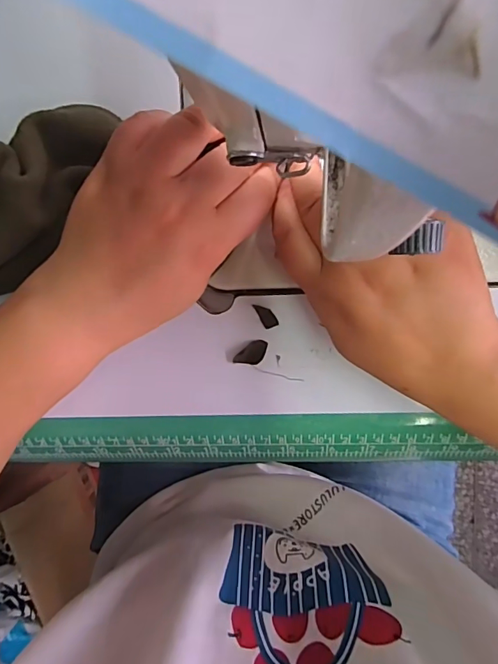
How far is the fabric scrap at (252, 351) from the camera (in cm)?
28.1
